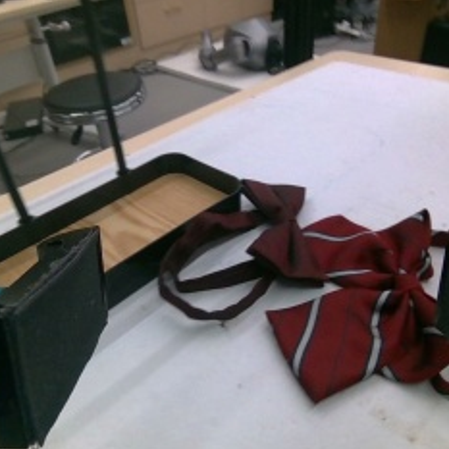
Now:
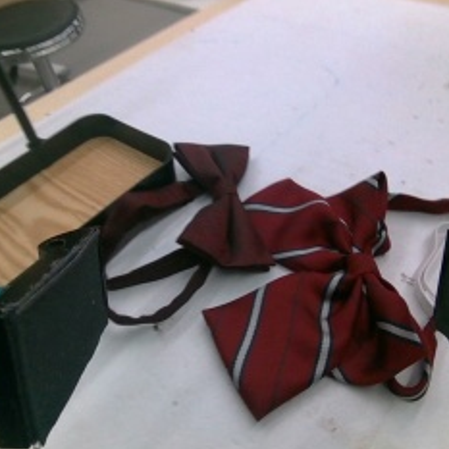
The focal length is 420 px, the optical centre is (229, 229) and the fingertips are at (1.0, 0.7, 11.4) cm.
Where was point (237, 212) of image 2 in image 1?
[297, 235]
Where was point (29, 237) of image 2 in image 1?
[114, 245]
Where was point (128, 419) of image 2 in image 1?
[197, 395]
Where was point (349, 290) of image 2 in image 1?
[397, 303]
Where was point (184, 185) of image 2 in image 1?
[248, 214]
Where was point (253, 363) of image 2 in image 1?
[311, 357]
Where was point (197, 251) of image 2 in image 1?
[264, 261]
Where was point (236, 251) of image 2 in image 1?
[296, 265]
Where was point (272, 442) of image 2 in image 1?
[328, 424]
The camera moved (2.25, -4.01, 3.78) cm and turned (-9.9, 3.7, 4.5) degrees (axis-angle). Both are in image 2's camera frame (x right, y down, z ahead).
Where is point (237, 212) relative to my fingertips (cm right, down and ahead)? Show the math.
Same point in image 1: (297, 235)
Lens distortion: small
With the camera's turn undone = (297, 235) rotated by (9.9, -3.7, -4.5) degrees = (268, 158)
Disparity in y = 158 - 212 = -54 px
Pixels from centre = 158 - 229 = -71 px
Depth = (focal length * move down - pixels from centre * move ahead) / disparity = (420 * (-4.01) - (-71) * 3.78) / (-54) = (-1684.2 - (-268.38)) / (-54) = -1415.82 / (-54) = 26.2 cm
Right of the camera = (x - centre x) * depth / focal length = (237 - 229) * 26.2 / 420 = 0.5 cm
Down from the camera = (y - centre y) * depth / focal length = (212 - 229) * 26.2 / 420 = -1.1 cm
Offset = (right, down, depth) - fingertips = (0.5, -1.1, 26.2) - (1.0, 0.7, 11.4) = (-0.5, -1.8, 14.8) cm
Between the fingers? no
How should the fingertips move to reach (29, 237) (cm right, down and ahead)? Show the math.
Same point in image 1: (114, 245)
Lens distortion: small
With the camera's turn undone = (114, 245) rotated by (9.9, -3.7, -4.5) degrees = (82, 182)
Disparity in y = 182 - 237 = -55 px
Pixels from centre = 182 - 229 = -47 px
Depth = (focal length * move down - pixels from centre * move ahead) / disparity = (420 * (-4.01) - (-47) * 3.78) / (-55) = (-1684.2 - (-177.66)) / (-55) = -1506.54 / (-55) = 27.4 cm
Right of the camera = (x - centre x) * depth / focal length = (29 - 229) * 27.4 / 420 = -13.0 cm
Down from the camera = (y - centre y) * depth / focal length = (237 - 229) * 27.4 / 420 = 0.5 cm
Offset = (right, down, depth) - fingertips = (-13.0, 0.5, 27.4) - (1.0, 0.7, 11.4) = (-14.0, -0.2, 16.0) cm
Between the fingers? no
